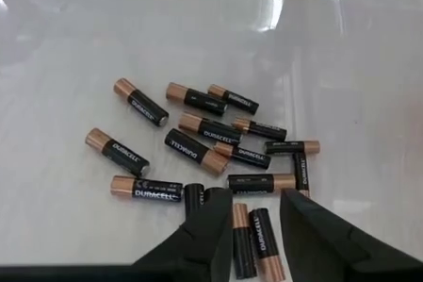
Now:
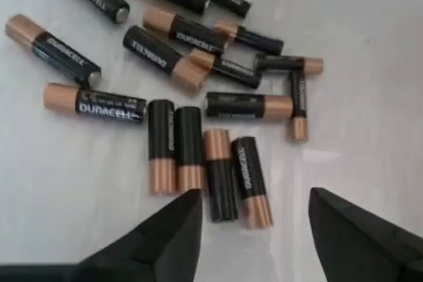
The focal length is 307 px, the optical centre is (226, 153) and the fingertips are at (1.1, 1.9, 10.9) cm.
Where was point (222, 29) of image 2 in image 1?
[238, 125]
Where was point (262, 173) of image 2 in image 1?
[274, 237]
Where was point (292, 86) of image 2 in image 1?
[295, 165]
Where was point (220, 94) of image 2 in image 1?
[238, 176]
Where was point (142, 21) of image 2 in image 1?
[178, 124]
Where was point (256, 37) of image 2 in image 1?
[265, 128]
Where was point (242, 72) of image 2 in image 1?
[255, 157]
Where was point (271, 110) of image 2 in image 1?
[279, 186]
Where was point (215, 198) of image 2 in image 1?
[238, 260]
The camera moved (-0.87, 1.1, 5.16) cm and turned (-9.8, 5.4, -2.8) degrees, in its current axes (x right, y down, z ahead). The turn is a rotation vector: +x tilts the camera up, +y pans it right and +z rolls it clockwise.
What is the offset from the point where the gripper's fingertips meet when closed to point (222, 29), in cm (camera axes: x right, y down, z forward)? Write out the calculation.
Match in image 1: (238, 125)
Lens distortion: small
Corrected for the turn = (238, 125) rotated by (9.8, -5.4, 2.8) degrees = (212, 71)
Disparity in y = 71 − 29 = 42 px
Pixels from centre = 71 − 153 = -82 px
Depth = (focal length × move down − pixels from centre × move ahead) ÷ disparity = (307 × 1.1 − (-82) × 5.16) ÷ 42 = (337.7 − (-423.12)) ÷ 42 = 760.82 ÷ 42 = 18.1 cm
Right of the camera = (x − centre x) × depth ÷ focal length = (222 − 226) × 18.1 ÷ 307 = -0.2 cm
Down from the camera = (y − centre y) × depth ÷ focal length = (29 − 153) × 18.1 ÷ 307 = -7.3 cm
Offset = (right, down, depth) − fingertips = (-0.2, -7.3, 18.1) − (1.1, 1.9, 10.9) = (-1.3, -9.2, 7.2) cm
Would the fingertips close on that exact spot? no
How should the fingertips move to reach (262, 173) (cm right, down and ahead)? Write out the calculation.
Match in image 1: (274, 237)
Lens distortion: small
Corrected for the turn = (274, 237) rotated by (9.8, -5.4, 2.8) degrees = (241, 183)
Disparity in x = 241 − 262 = -21 px
Pixels from centre = 241 − 226 = 15 px
Depth = (focal length × move right − pixels from centre × move ahead) ÷ disparity = (307 × (-0.87) − 15 × 5.16) ÷ (-21) = (-267.09 − 77.4) ÷ (-21) = -344.49 ÷ (-21) = 16.4 cm
Right of the camera = (x − centre x) × depth ÷ focal length = (262 − 226) × 16.4 ÷ 307 = 1.9 cm
Down from the camera = (y − centre y) × depth ÷ focal length = (173 − 153) × 16.4 ÷ 307 = 1.1 cm
Offset = (right, down, depth) − fingertips = (1.9, 1.1, 16.4) − (1.1, 1.9, 10.9) = (0.8, -0.8, 5.5) cm
Would the fingertips close on that exact spot? no
